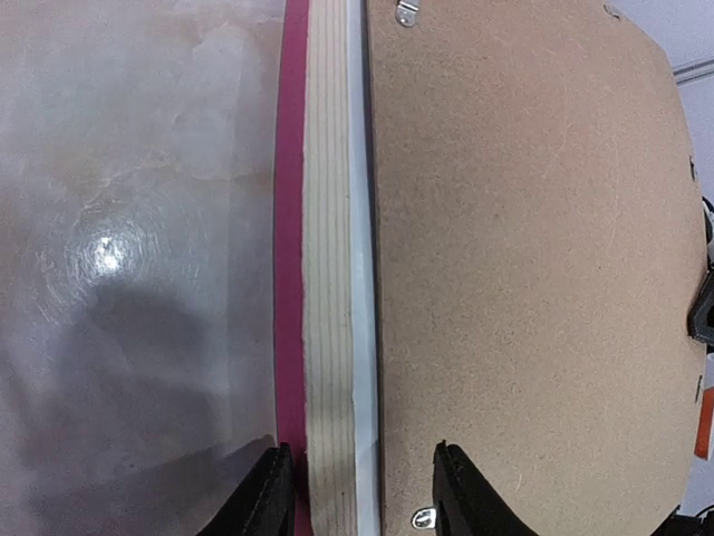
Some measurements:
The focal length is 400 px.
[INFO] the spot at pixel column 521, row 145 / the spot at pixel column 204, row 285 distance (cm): 12.5
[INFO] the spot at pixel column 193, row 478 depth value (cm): 9.0
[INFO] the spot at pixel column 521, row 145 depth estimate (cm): 14.1
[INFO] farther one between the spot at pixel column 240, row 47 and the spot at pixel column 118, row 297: spot at pixel column 240, row 47
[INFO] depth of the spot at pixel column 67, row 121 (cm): 8.0
